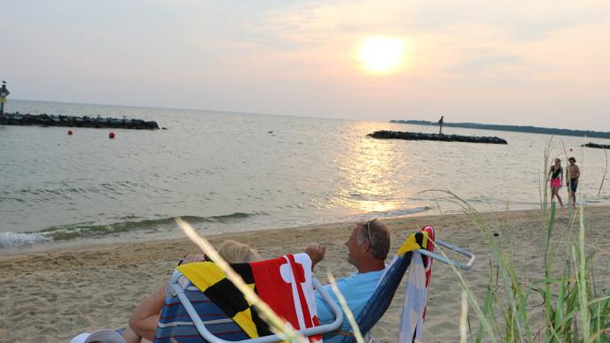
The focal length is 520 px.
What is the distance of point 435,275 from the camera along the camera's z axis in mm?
5860

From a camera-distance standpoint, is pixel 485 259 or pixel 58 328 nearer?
pixel 58 328

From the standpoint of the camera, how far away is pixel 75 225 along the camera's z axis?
396 inches

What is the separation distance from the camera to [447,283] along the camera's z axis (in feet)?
18.2

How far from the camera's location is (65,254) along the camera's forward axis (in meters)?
7.50

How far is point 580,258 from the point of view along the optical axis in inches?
40.4

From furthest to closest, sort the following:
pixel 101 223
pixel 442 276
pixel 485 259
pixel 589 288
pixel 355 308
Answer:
pixel 101 223 > pixel 485 259 > pixel 442 276 > pixel 355 308 > pixel 589 288

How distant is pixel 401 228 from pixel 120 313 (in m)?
6.93

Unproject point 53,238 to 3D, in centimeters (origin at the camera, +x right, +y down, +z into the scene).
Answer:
(-445, 118, 911)

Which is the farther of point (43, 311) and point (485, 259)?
point (485, 259)

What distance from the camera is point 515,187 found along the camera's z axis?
75.1ft

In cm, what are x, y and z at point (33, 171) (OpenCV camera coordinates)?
(-925, -1, 1757)

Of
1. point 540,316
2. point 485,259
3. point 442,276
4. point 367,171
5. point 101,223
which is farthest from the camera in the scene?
point 367,171

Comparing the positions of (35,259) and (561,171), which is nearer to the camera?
(35,259)

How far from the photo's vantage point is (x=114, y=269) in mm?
6523

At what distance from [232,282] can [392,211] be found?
13.0 m

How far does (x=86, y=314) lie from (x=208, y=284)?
3479 millimetres

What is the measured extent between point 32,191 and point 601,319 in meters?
14.6

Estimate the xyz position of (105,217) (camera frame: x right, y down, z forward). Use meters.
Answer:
(-4.27, 0.98, 11.07)

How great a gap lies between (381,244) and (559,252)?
509cm

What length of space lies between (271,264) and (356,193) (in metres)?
16.3

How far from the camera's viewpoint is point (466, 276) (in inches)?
236

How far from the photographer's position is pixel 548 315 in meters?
1.22
